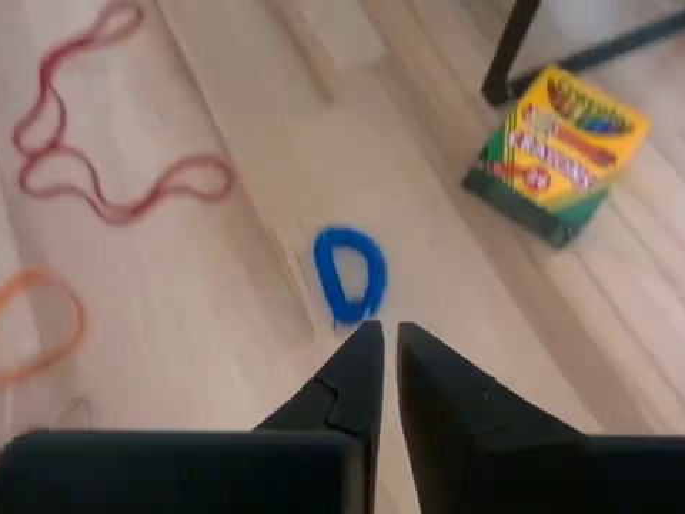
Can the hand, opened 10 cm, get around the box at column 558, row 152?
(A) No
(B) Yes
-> B
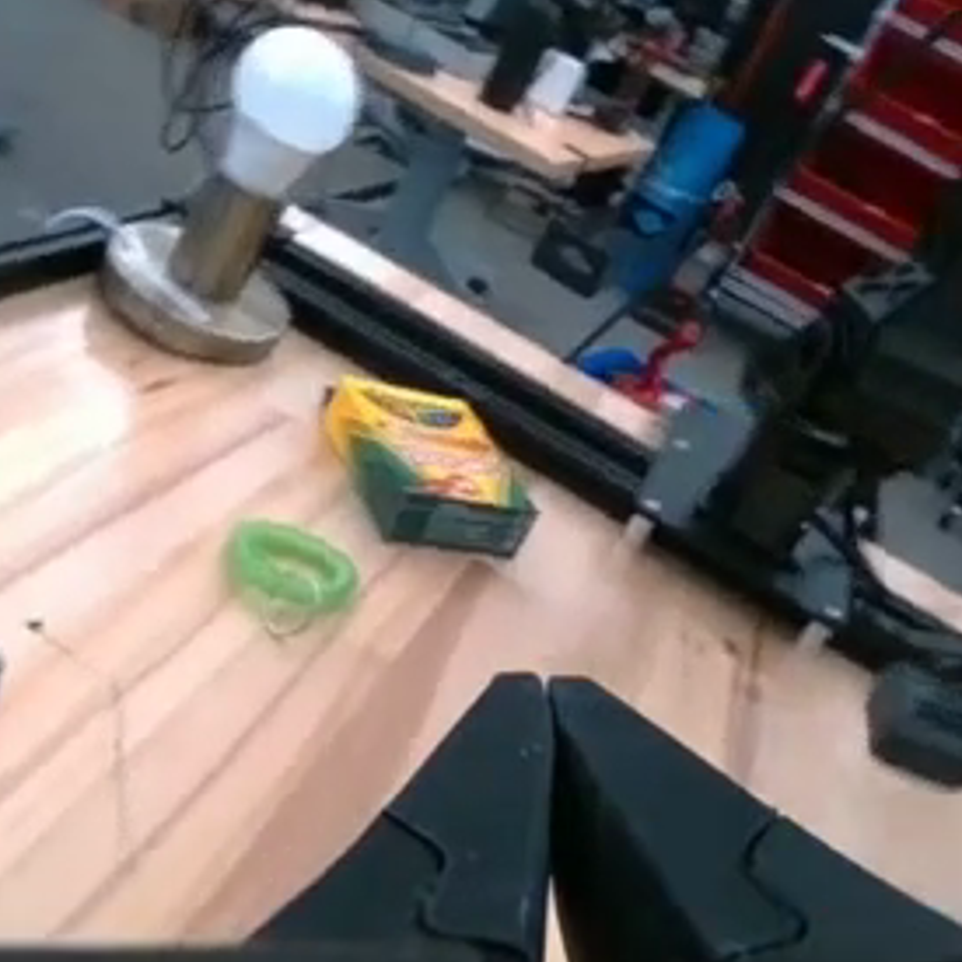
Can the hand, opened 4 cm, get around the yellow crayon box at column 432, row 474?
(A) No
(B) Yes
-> A
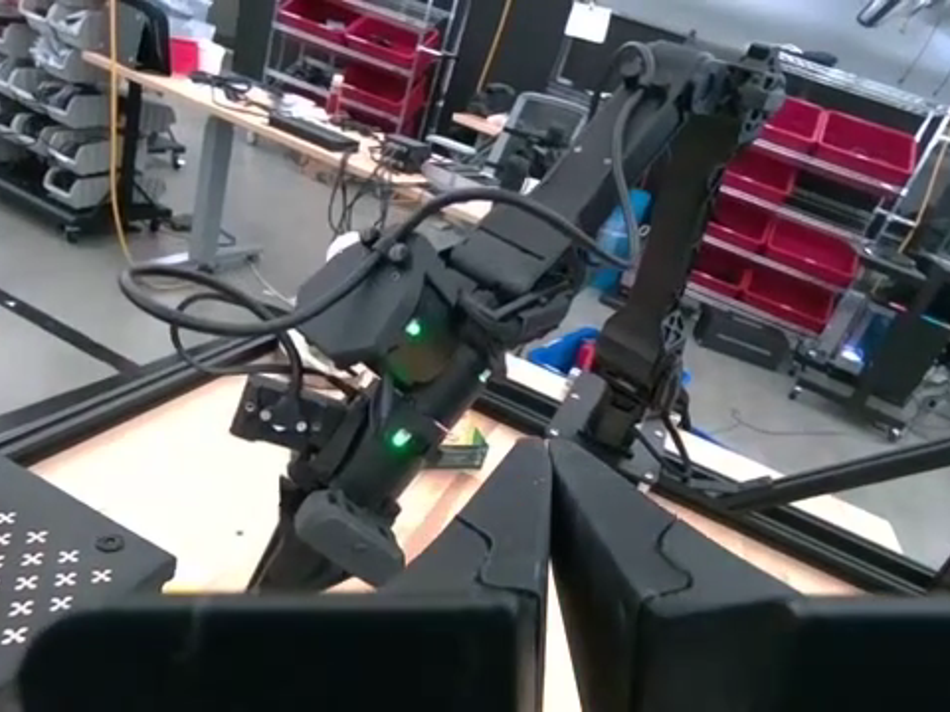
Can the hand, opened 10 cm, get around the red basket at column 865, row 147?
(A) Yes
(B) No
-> B
